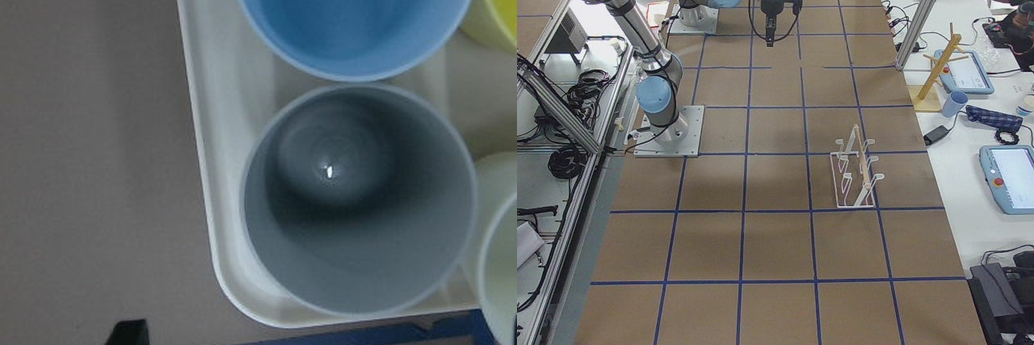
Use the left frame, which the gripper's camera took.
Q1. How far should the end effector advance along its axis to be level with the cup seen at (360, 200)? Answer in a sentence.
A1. Only counting the approach direction, the cup seen at (360, 200) is forward of the fingertip plane by 98 millimeters.

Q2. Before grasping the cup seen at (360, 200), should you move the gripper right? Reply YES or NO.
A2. YES

